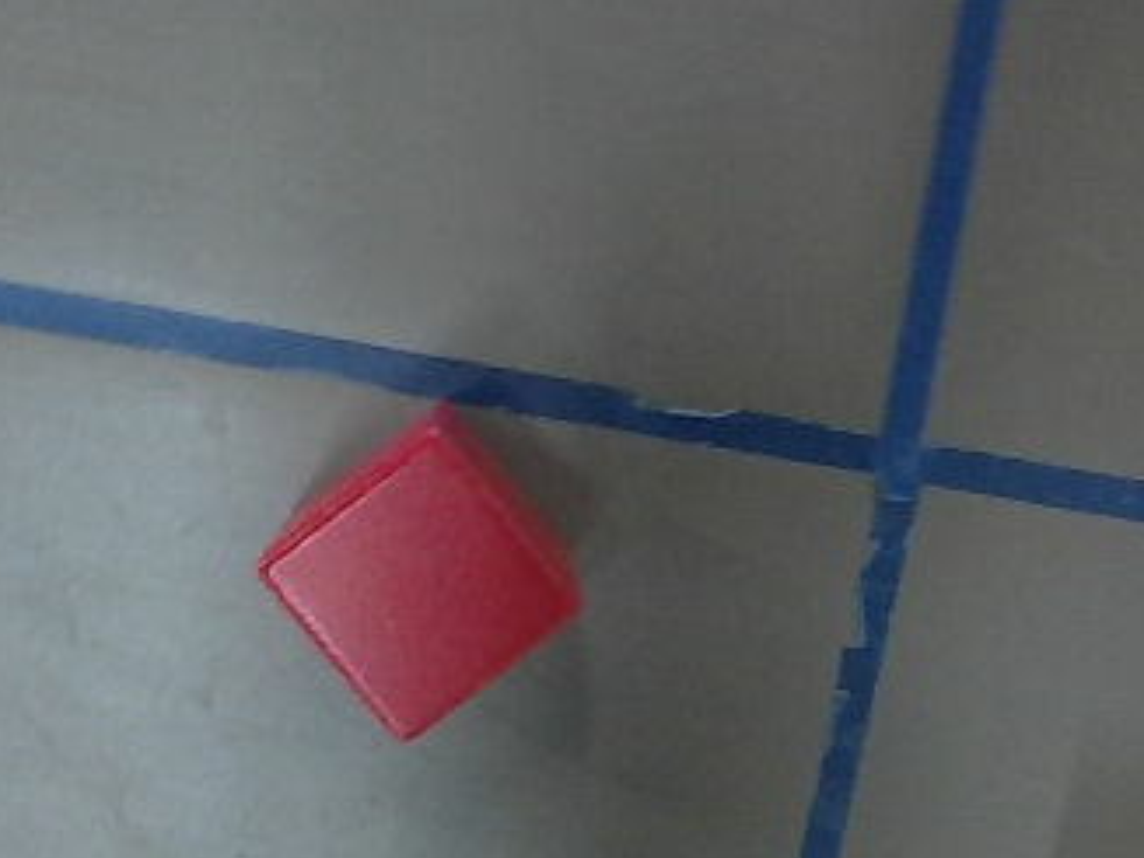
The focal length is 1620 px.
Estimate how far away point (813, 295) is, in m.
0.371
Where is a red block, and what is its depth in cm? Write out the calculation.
Position in the image: (425, 576)
Edges: (346, 477), (501, 671)
Span in the image = √((501 − 346)² + (671 − 477)²) = 248 px
Real span ≈ 5.1 cm
Depth = focal length × real span / span in the image = 1620 × 5.1 / 248 = 33.3 cm
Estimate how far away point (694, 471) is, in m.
0.378
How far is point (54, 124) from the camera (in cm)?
35.8
